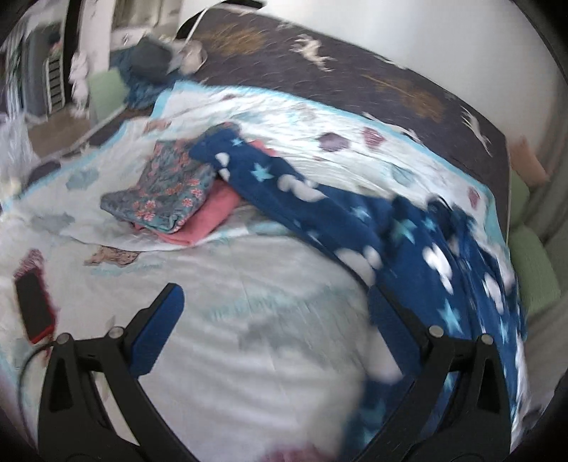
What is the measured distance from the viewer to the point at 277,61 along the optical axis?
2.550ft

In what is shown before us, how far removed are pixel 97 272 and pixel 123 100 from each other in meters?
0.810

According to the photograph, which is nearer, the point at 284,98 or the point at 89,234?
the point at 89,234

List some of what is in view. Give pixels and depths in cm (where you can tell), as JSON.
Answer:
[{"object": "onesie", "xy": [355, 219], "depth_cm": 29.3}, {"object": "red case", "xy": [33, 306]}, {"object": "folded floral garment", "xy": [167, 189], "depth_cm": 33.7}]

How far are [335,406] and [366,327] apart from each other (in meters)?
0.089

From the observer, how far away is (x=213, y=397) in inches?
5.43

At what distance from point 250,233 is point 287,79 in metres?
0.788

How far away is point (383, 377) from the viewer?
0.491ft

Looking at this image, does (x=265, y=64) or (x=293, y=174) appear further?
(x=265, y=64)

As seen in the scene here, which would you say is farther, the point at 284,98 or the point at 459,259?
the point at 284,98

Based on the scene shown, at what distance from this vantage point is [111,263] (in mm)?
277

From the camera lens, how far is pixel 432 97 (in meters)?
0.719

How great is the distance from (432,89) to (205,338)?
1296 mm

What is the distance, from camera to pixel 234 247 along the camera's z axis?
279mm

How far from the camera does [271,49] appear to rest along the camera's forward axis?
779 mm

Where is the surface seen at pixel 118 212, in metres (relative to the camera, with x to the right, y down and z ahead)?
(-0.263, -0.023, 0.297)

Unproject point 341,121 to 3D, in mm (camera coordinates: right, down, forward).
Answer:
(230, -361, 670)

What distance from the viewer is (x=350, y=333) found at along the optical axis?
0.621 feet
